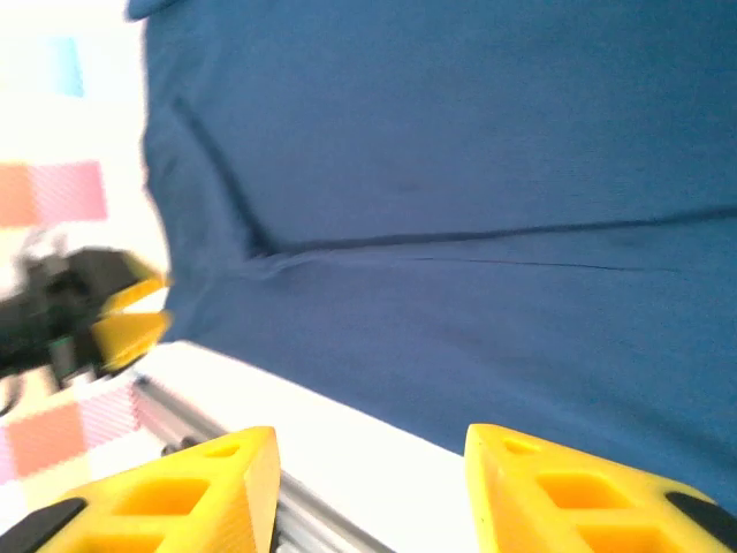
Measure how far the spot at (561, 22) and the spot at (240, 448) are from each other.
A) 0.395 metres
B) 0.190 metres
C) 0.092 metres
D) 0.821 metres

B

Is the spot at (108, 270) nearer to the camera than the spot at (561, 22), or the other way round?
A) the spot at (108, 270)
B) the spot at (561, 22)

B

camera to the spot at (320, 447) distance pls
A) 0.110 metres
B) 0.198 metres
C) 0.358 metres

C

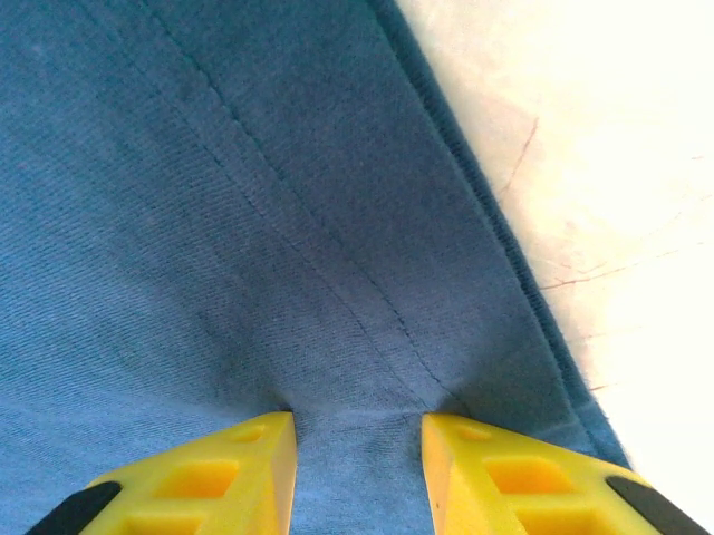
Measure how far the spot at (225, 134) and the spot at (382, 445) are from each other.
A) 0.143 metres
B) 0.070 metres
C) 0.292 metres
D) 0.034 metres

B

Is the spot at (295, 512) nearer to the camera than the spot at (382, 445), or the other way round?
A) the spot at (382, 445)
B) the spot at (295, 512)

A

camera to the spot at (179, 354) distance pls
A) 0.048 metres
B) 0.083 metres

B

